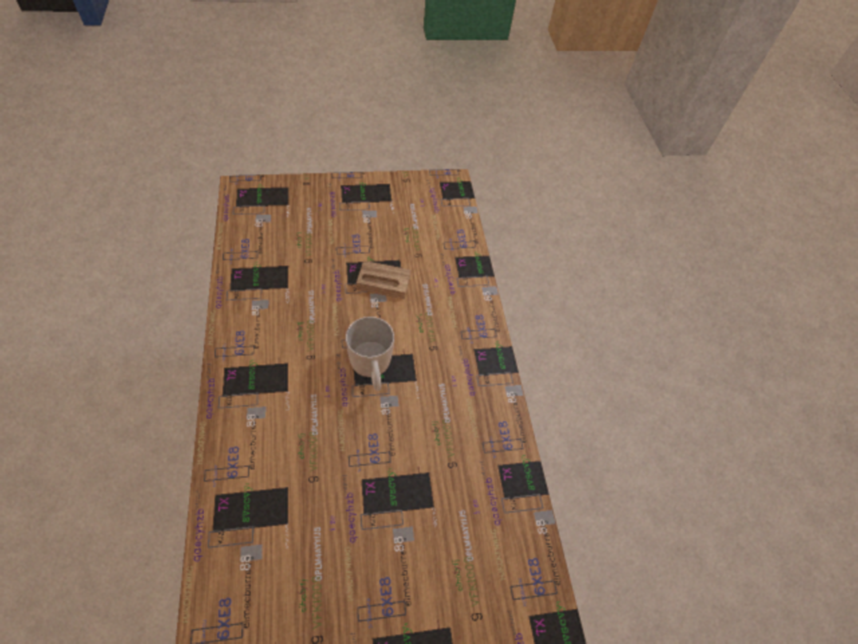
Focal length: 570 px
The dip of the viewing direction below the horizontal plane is 56°.
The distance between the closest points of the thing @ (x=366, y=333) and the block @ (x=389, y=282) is 0.099 m.
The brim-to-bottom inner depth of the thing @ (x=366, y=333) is 0.067 m.
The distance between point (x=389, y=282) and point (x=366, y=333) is 0.127 m.
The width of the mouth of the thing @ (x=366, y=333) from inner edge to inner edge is 0.072 m.
